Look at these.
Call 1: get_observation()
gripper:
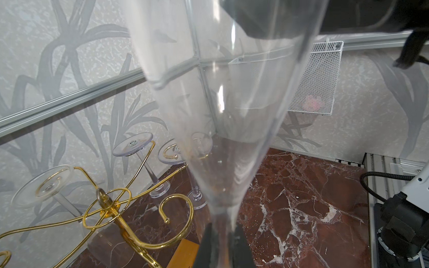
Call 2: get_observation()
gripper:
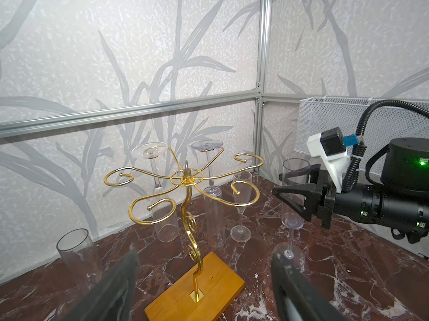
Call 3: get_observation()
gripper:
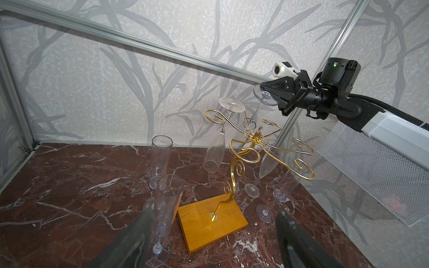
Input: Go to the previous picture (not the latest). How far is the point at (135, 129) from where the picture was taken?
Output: It's about 61.3 cm away.
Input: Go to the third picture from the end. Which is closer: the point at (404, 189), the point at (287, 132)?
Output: Should be the point at (404, 189).
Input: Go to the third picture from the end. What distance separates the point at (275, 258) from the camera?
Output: Estimated at 41.6 cm.
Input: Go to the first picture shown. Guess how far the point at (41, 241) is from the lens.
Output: Depth: 51.1 cm.
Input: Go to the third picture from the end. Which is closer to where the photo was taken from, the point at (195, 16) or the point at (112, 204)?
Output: The point at (195, 16).
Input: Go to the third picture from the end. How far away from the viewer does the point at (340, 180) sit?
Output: Close to 54.3 cm.
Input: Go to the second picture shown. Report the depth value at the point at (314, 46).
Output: Estimated at 67.9 cm.
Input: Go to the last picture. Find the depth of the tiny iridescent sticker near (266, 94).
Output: I'd estimate 37.7 cm.
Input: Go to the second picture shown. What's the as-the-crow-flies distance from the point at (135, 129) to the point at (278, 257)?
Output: Just about 62.6 cm.
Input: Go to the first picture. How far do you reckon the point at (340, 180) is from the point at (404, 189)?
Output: About 24.6 cm.
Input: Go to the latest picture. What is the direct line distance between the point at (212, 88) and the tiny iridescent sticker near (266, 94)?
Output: Around 35.1 cm, point to point.
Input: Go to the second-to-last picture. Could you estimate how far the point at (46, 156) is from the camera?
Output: Somewhere near 48.3 cm.
